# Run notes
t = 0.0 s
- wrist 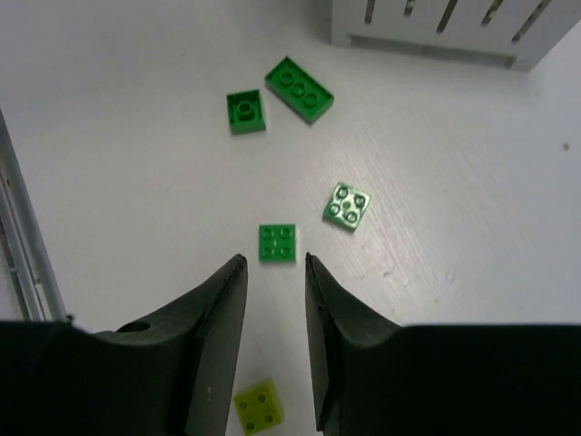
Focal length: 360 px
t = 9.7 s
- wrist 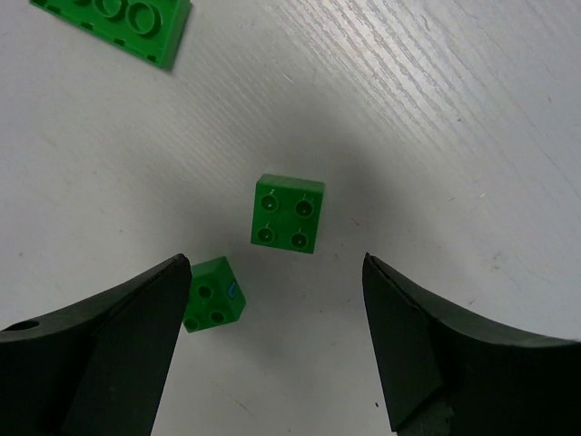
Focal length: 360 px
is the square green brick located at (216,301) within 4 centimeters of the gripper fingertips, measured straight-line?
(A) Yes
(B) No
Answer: B
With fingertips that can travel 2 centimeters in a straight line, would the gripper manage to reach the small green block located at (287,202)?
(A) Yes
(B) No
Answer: B
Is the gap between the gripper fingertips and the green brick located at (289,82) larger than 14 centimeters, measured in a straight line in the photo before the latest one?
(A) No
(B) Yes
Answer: B
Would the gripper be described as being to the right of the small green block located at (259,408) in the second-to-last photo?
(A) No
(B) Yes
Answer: B
